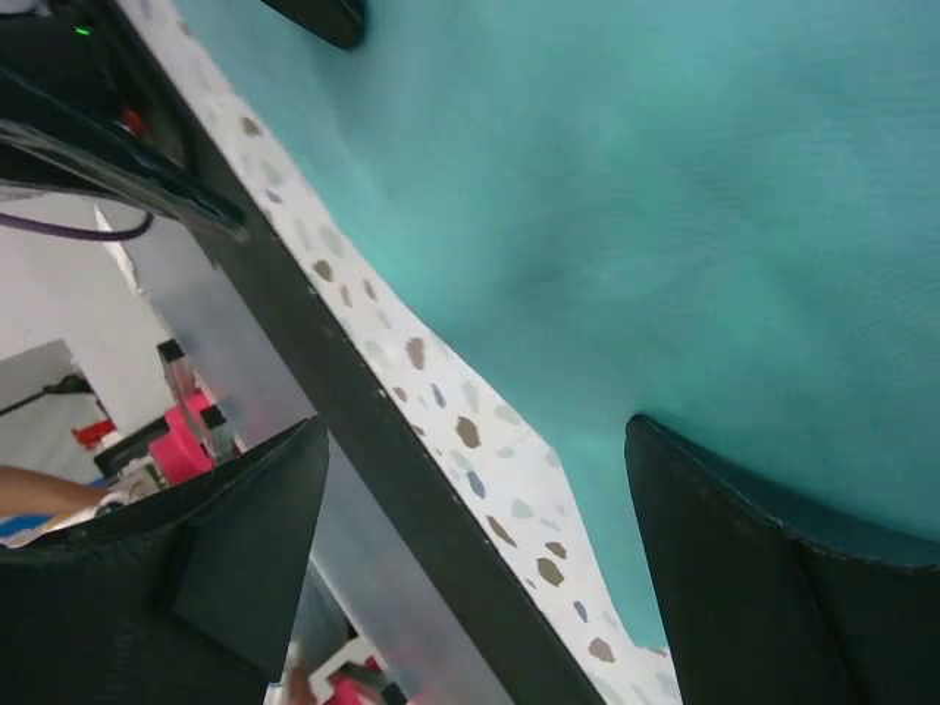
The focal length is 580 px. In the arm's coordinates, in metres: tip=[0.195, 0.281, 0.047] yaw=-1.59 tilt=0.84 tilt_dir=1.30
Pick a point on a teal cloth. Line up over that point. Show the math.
Teal cloth: at (661, 209)
Going straight down, the gripper lands at: (554, 378)
Gap right in the picture ≈ 0.021 m
Gap up in the picture ≈ 0.058 m
Picture right, in the arm's axes = (cos(yaw), sin(yaw)) = (cos(-1.59), sin(-1.59)) = (-0.019, -1.000)
Picture up, in the arm's axes = (-sin(yaw), cos(yaw)) = (1.000, -0.019)
Move = gap right × picture right + gap up × picture up = 0.021 × (-0.019, -1.000) + 0.058 × (1.000, -0.019) = (0.058, -0.022) m
New position = tip + move = (0.195, 0.281) + (0.058, -0.022) = (0.253, 0.259) m
Length of the move = √(0.058² + (-0.022)²) = 0.062 m
Lined up before the move (within 0.02 m)? 0.062 ≥ 0.02, so no
